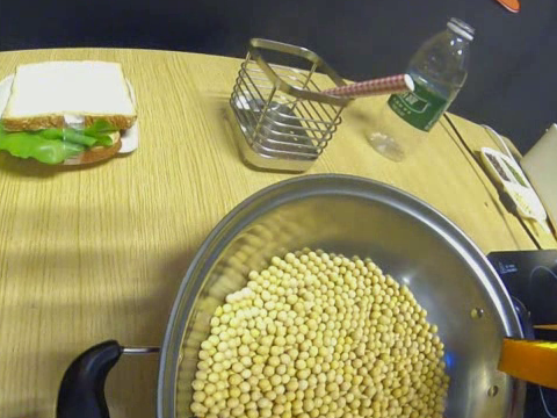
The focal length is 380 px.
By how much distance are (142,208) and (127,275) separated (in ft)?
0.199

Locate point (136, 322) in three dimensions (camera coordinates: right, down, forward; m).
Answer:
(-0.078, 0.074, 0.189)

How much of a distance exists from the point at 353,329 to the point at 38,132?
10.58 inches

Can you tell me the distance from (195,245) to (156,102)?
18.4 cm

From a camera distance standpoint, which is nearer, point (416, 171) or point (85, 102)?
point (85, 102)

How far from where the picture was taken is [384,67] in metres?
0.561

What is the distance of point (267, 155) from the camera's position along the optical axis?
31.3cm

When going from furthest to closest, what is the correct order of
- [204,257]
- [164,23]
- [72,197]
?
[164,23], [72,197], [204,257]

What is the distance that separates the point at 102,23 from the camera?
389 millimetres

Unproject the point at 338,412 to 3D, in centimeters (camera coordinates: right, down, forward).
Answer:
(5.2, 13.7, 20.2)

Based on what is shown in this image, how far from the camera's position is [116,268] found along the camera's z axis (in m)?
0.206

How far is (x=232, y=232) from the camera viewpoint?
0.180m

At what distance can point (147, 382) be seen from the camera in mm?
170

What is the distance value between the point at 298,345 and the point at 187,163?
0.179 m

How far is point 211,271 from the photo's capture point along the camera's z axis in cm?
16.9

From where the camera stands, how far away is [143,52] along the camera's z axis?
0.408 m

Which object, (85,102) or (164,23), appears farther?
(164,23)
